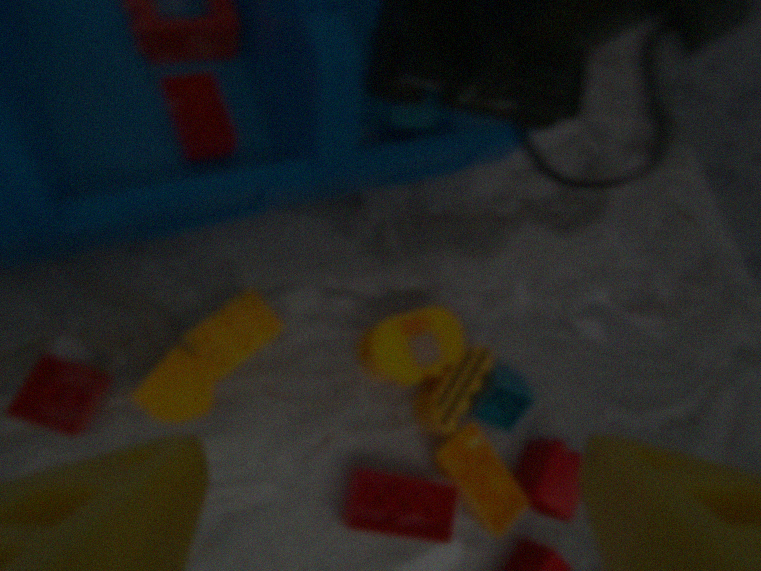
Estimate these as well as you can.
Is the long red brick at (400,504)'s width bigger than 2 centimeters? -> yes
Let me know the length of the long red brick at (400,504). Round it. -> 7 centimeters
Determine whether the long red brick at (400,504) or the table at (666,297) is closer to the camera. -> the long red brick
